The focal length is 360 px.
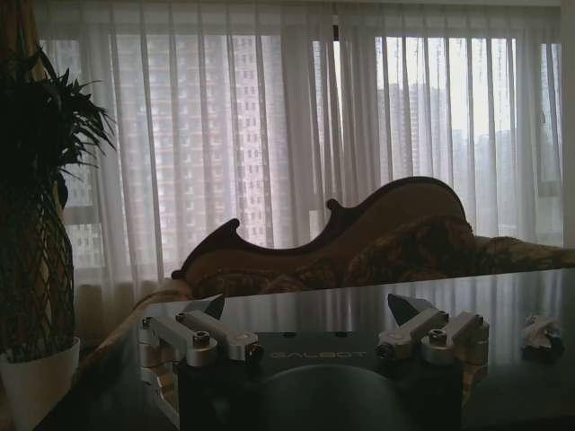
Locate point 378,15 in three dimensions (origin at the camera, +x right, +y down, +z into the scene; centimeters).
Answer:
(67.0, -150.9, 260.9)

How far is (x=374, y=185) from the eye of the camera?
264.2 centimetres

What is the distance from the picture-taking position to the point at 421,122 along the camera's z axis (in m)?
2.693

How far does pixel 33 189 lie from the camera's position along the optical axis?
5.377ft

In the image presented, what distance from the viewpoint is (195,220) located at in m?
2.456

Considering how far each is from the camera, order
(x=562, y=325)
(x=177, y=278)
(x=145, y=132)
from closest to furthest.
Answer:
(x=562, y=325) < (x=177, y=278) < (x=145, y=132)

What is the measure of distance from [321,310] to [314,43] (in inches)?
94.83

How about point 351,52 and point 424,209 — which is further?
point 351,52

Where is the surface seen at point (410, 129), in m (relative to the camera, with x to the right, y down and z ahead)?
(0.925, -0.679, 2.684)

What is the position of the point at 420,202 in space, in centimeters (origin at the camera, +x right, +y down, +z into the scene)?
(74.7, -9.4, 200.5)

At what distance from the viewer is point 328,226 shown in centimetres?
200.6

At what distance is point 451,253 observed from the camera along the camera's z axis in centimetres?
175.5

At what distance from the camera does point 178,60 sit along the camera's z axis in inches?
94.29

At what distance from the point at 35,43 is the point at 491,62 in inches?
126.17

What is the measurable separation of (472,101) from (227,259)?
225.3cm

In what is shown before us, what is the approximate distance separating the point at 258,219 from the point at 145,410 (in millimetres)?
2210

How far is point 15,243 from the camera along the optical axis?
5.329 feet

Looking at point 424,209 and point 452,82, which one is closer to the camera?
point 424,209

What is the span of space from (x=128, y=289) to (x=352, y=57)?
2.305 meters

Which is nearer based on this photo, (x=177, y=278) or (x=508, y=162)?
(x=177, y=278)

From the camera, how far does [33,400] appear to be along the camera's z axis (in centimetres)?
156.8

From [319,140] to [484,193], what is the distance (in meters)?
1.378

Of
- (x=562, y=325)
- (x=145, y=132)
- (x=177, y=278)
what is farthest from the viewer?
(x=145, y=132)
